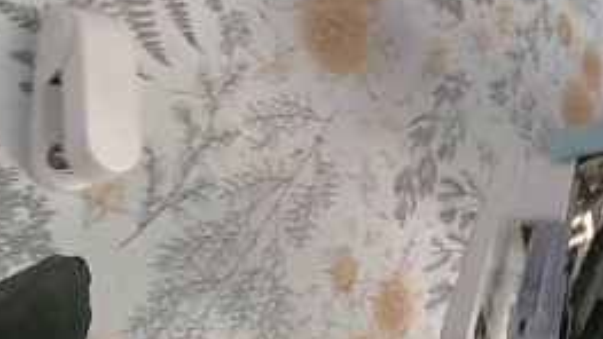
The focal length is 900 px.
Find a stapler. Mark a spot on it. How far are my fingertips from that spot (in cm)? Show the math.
Where the fingertips would meet: at (349, 270), depth ~ 14.9 cm
Stapler: at (83, 88), depth ~ 30.6 cm
Ahead = object depth - fingertip depth = 30.6 - 14.9 = 15.7 cm
Right of the fingertips ~ -9.5 cm
Down from the fingertips ~ -4.3 cm
Total distance = sqrt(ahead**2 + right**2 + down**2) = sqrt(15.7**2 + (-9.5)**2 + (-4.3)**2) = 18.8 cm
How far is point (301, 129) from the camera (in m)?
0.42
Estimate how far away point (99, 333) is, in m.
0.34
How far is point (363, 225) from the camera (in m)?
0.44
